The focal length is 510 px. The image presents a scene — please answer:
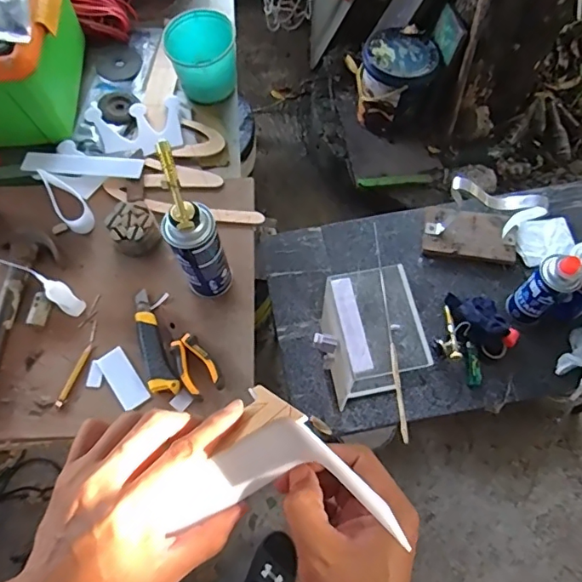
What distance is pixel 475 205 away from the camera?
1067 mm

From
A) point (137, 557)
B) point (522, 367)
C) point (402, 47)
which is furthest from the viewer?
point (402, 47)

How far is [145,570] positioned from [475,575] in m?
1.26

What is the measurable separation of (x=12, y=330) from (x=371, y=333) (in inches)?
20.67

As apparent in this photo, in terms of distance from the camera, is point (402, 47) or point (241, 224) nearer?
point (241, 224)

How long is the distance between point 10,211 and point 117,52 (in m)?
0.41

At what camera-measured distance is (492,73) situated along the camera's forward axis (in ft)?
5.02

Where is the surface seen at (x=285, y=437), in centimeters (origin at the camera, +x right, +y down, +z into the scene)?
(-0.3, 9.1, 31.7)

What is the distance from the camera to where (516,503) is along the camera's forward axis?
1341mm

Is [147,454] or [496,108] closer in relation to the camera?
[147,454]

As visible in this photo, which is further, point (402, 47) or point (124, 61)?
point (402, 47)

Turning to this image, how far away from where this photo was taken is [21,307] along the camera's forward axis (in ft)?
2.52

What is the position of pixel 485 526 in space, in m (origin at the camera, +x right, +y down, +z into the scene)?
(0.506, 0.613, 1.329)

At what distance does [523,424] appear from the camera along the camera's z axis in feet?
4.59

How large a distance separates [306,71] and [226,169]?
4.201 feet

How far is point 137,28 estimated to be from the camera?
102.9cm

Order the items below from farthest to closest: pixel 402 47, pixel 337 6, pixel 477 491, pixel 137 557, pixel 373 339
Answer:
pixel 337 6 > pixel 402 47 > pixel 477 491 > pixel 373 339 > pixel 137 557

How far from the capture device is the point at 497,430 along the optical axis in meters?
1.41

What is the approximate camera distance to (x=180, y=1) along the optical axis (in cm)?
106.1

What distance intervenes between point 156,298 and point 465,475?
1.03 m

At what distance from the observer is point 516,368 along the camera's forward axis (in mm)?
911

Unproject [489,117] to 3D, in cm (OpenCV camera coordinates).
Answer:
(63.6, -55.4, 163.4)

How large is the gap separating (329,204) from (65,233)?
3.278ft
